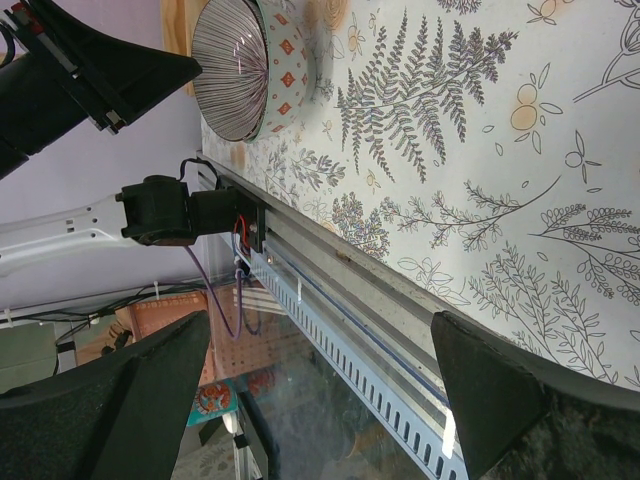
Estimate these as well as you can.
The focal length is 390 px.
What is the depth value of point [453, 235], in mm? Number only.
224
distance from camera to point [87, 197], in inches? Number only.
29.5
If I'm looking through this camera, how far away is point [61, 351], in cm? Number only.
78.6
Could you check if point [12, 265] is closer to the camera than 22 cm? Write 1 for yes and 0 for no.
0
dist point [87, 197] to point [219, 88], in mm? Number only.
518
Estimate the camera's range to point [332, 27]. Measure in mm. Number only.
305
